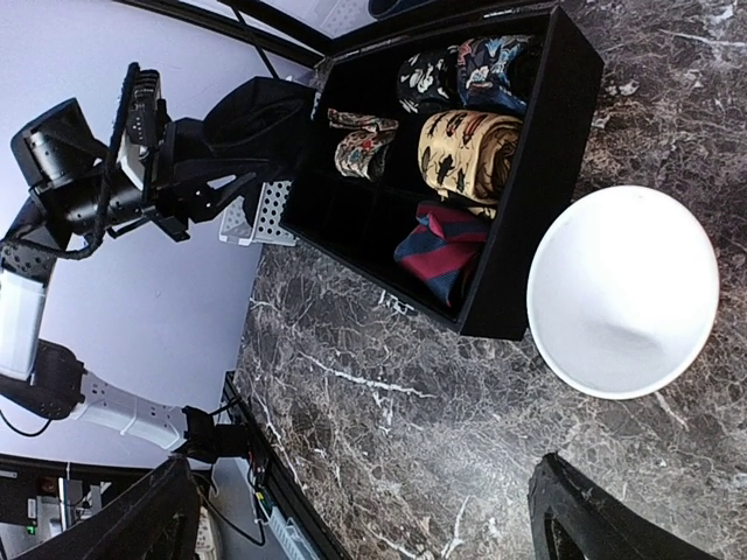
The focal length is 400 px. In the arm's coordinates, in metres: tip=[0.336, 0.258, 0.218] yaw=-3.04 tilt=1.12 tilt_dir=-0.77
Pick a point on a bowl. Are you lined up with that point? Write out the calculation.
Bowl: at (623, 286)
Spot straight below the gripper: (621, 418)
Offset right in the image ≈ 0.016 m
Offset up in the image ≈ 0.083 m
Image right, in the arm's axes = (cos(yaw), sin(yaw)) = (cos(-3.04), sin(-3.04)) = (-0.995, -0.101)
Image up, in the arm's axes = (-sin(yaw), cos(yaw)) = (0.101, -0.995)
Move = offset right × image right + offset up × image up = 0.016 × (-0.995, -0.101) + 0.083 × (0.101, -0.995) = (-0.008, -0.084) m
New position = tip + move = (0.336, 0.258) + (-0.008, -0.084) = (0.328, 0.174) m
Length of the move = √((-0.008)² + (-0.084)²) = 0.084 m
Lined up (within 0.02 m)? 0.084 ≥ 0.02, so no
